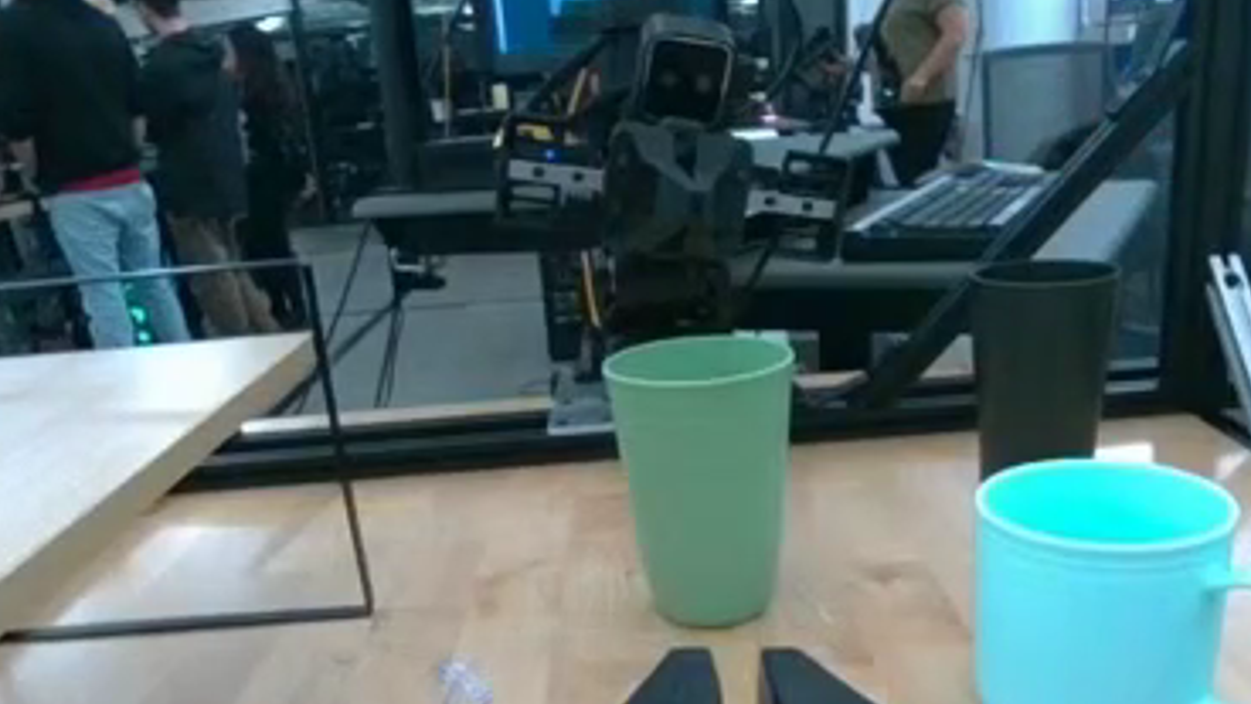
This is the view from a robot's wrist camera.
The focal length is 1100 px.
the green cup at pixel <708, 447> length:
13.7 centimetres
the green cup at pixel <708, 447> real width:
6.9 centimetres
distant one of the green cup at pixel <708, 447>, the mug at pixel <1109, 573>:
the green cup
